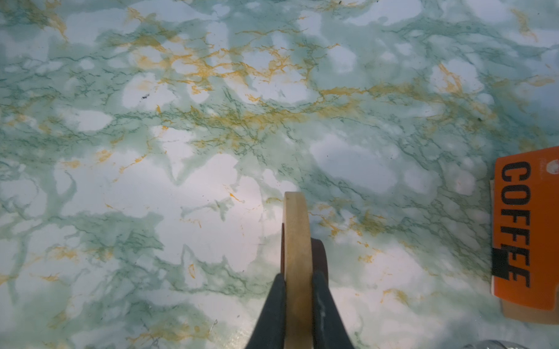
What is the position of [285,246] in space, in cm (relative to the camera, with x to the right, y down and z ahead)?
(0.4, 3.3, 10.3)

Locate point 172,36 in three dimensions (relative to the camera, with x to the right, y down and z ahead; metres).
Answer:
(-0.121, -0.149, 0.241)

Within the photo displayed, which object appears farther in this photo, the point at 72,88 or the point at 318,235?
the point at 72,88

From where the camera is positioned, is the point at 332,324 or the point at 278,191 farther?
the point at 278,191

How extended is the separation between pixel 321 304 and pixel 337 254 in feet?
0.391

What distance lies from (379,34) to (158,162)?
264mm

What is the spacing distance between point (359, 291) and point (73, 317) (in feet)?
0.849

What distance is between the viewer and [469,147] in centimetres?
17.8

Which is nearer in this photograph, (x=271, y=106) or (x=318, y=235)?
(x=318, y=235)

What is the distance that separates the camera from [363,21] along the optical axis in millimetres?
212

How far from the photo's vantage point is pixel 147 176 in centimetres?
21.9

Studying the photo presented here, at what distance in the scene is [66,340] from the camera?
0.206m

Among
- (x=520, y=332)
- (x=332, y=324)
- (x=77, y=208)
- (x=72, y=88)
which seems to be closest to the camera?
(x=332, y=324)

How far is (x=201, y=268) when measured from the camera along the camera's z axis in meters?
0.198

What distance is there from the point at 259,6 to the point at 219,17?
0.154ft

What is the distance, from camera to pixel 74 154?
235 millimetres

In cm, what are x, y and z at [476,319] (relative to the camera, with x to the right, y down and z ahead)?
(16.3, 11.3, 15.9)

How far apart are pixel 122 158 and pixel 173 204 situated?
75mm

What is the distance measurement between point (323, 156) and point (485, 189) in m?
0.150

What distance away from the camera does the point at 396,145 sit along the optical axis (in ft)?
0.616

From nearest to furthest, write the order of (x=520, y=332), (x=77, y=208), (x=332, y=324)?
(x=332, y=324)
(x=520, y=332)
(x=77, y=208)

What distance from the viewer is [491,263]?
0.163m

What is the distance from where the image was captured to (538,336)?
0.493ft
